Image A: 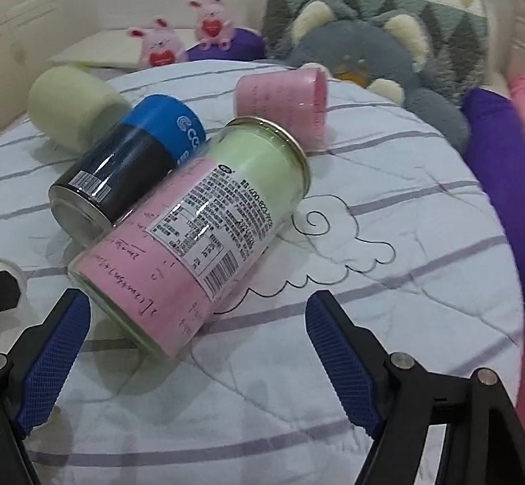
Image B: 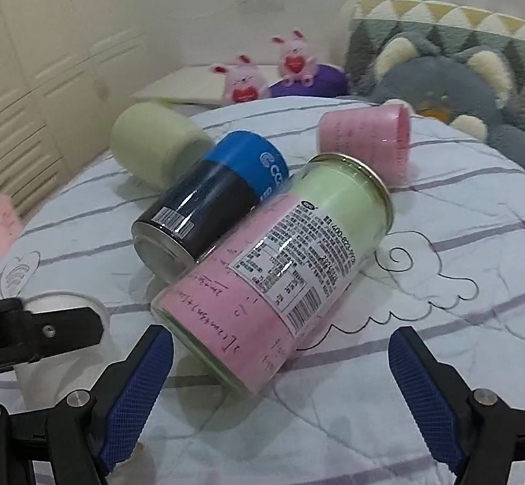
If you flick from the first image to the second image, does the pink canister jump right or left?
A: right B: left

A

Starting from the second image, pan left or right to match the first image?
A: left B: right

B

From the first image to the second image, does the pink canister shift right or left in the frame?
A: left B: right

B

